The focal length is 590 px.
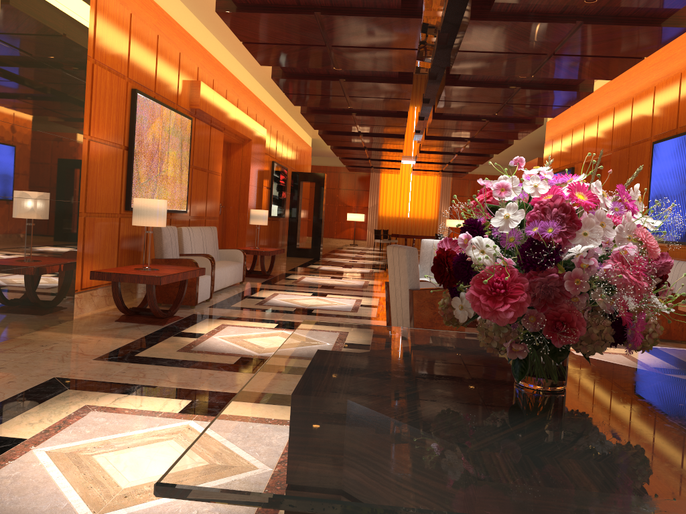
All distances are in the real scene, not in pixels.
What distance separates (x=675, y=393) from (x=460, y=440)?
855 mm

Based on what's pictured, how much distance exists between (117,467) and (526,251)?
216 centimetres

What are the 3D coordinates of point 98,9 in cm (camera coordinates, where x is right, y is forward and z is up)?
(-255, 617, 233)

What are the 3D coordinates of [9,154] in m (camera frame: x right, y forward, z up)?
(-2.71, 4.83, 0.64)

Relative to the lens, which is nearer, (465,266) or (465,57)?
(465,266)

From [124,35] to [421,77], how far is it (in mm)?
6733

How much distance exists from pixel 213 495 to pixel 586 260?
0.97 m

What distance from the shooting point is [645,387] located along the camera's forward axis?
1730 millimetres

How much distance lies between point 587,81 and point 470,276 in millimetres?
8208

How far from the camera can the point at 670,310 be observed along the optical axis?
152 cm

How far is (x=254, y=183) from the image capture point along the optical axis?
1287 centimetres

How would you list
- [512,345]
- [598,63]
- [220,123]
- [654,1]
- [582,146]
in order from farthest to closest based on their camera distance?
[582,146]
[220,123]
[598,63]
[654,1]
[512,345]

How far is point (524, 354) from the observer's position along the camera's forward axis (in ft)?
4.96

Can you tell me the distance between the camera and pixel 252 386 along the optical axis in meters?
1.50

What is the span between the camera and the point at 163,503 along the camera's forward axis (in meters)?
2.38

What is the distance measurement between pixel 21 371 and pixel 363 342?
307 cm

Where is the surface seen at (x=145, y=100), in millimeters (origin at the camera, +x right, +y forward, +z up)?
(-2443, 7325, 1646)

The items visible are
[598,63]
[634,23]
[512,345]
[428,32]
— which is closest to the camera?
[512,345]

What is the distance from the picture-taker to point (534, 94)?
9057 mm

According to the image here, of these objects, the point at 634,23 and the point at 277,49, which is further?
the point at 277,49

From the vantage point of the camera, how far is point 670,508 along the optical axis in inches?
37.8

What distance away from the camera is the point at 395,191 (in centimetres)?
2852

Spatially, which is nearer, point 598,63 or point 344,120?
point 598,63
